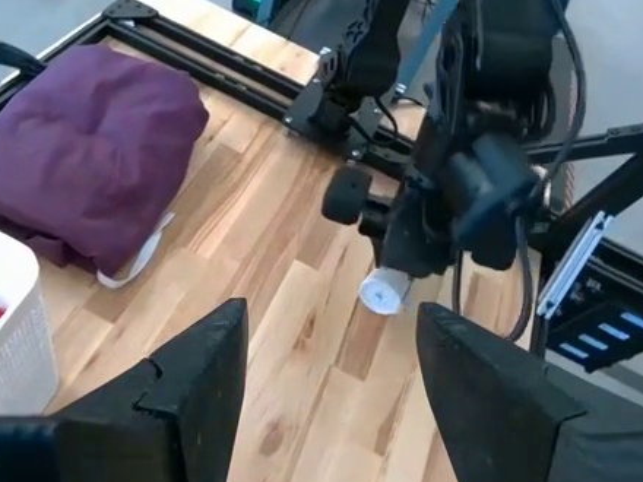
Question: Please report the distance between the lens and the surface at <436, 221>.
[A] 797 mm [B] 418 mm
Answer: [B]

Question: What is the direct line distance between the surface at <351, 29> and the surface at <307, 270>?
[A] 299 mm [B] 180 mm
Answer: [A]

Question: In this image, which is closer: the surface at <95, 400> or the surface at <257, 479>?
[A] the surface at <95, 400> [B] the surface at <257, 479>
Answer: [A]

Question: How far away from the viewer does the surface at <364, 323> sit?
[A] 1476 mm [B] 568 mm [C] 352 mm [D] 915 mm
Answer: [B]

